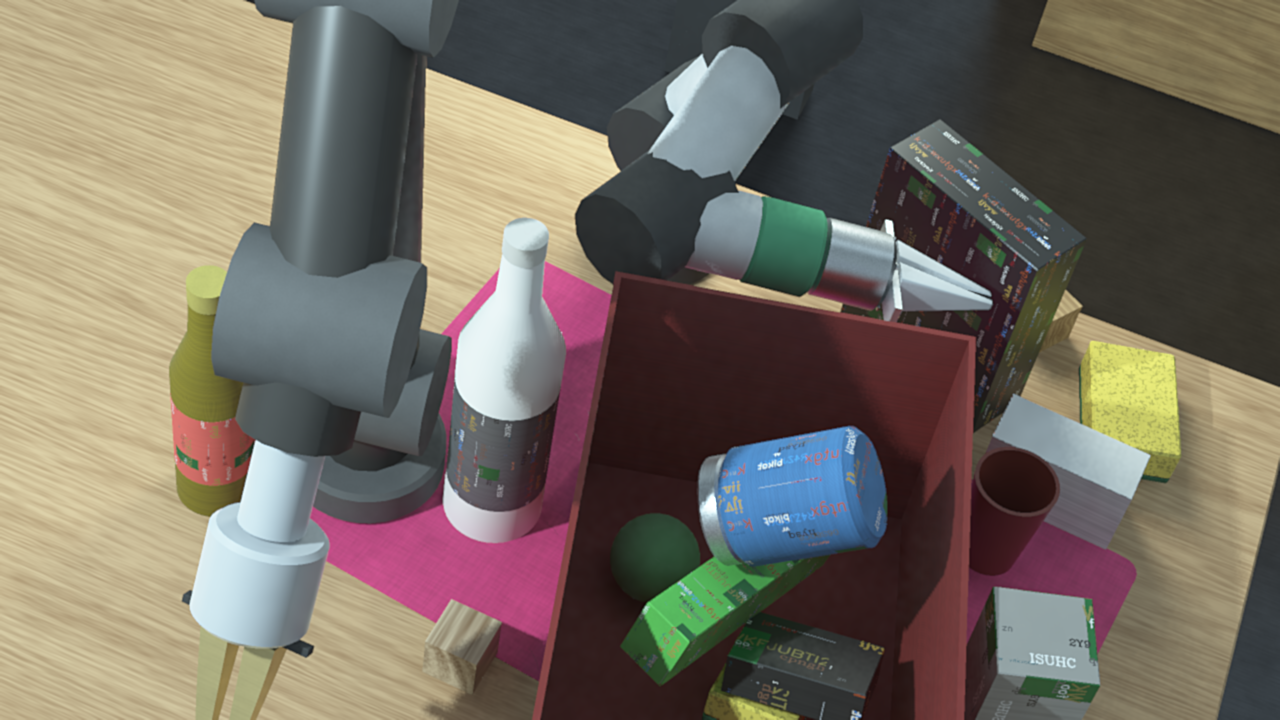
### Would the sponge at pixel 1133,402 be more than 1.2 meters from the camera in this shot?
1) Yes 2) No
1

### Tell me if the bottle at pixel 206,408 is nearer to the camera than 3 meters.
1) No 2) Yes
2

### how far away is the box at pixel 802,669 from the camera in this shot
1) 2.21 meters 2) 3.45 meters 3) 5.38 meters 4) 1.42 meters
4

